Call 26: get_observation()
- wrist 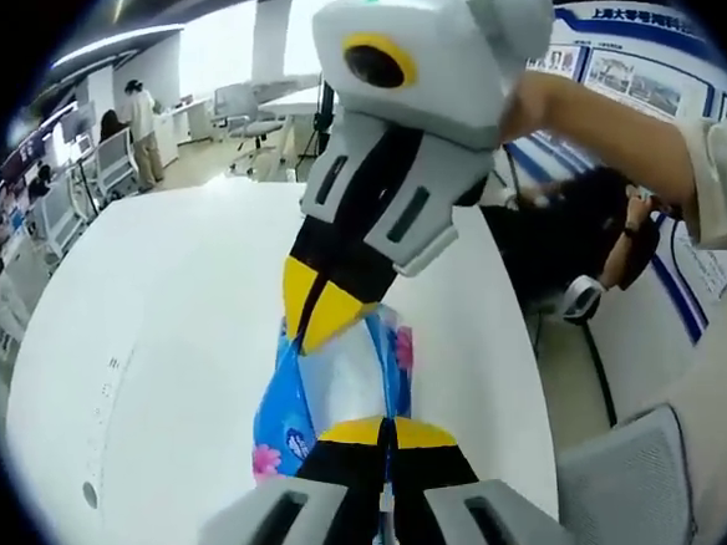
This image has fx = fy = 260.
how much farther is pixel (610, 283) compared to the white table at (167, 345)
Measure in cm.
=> About 36.8 cm
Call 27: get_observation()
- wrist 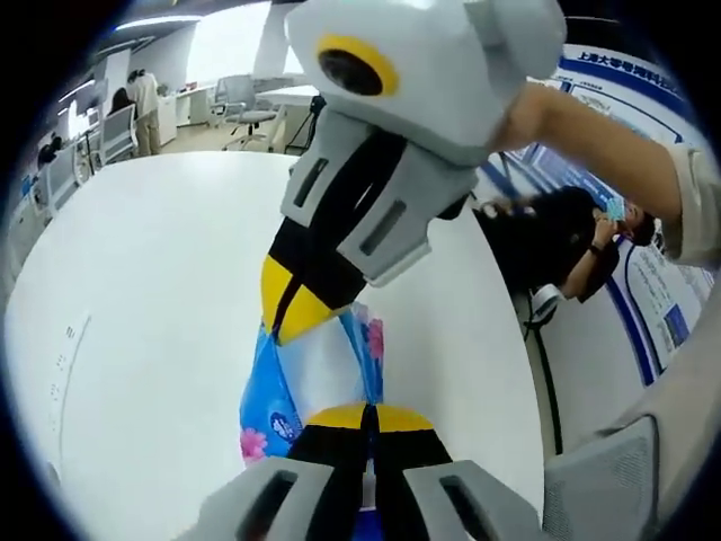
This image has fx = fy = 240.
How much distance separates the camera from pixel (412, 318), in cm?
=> About 25.4 cm
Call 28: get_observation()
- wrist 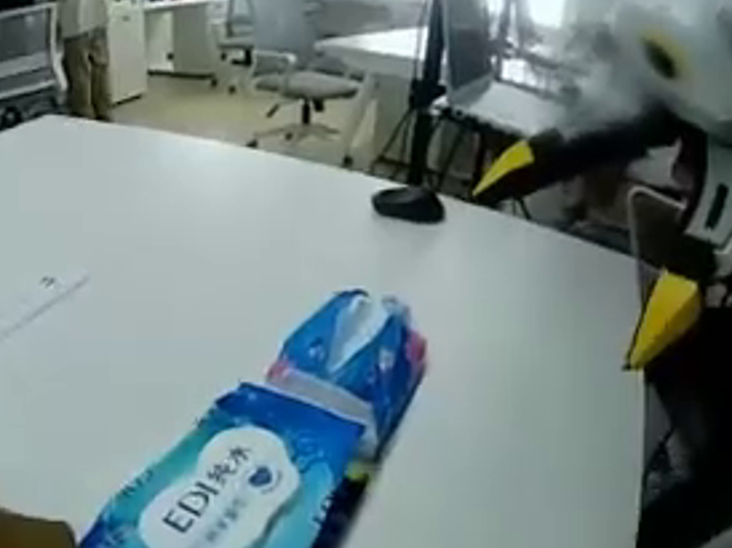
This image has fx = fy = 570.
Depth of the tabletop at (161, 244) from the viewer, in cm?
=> About 62.3 cm
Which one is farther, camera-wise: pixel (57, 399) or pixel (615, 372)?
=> Pixel (615, 372)
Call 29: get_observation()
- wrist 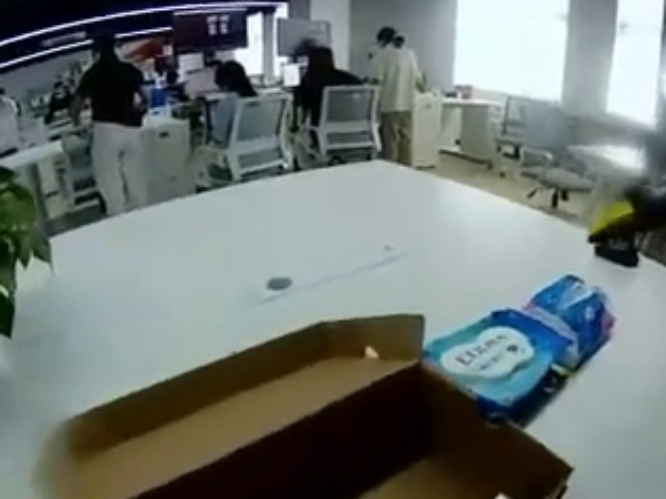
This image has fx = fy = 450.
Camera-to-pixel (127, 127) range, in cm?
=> About 247.9 cm
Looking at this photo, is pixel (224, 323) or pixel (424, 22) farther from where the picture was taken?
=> Pixel (424, 22)
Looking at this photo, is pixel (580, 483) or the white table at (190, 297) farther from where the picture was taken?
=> The white table at (190, 297)
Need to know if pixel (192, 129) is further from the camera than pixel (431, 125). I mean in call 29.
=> No
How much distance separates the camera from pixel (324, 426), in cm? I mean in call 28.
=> About 35.8 cm
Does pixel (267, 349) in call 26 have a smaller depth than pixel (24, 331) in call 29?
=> Yes
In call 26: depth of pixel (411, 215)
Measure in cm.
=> About 10.9 cm
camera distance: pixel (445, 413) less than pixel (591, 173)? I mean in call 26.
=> Yes
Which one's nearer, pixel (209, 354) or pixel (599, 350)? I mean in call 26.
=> Pixel (209, 354)
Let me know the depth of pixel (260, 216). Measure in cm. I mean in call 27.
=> About 29.0 cm
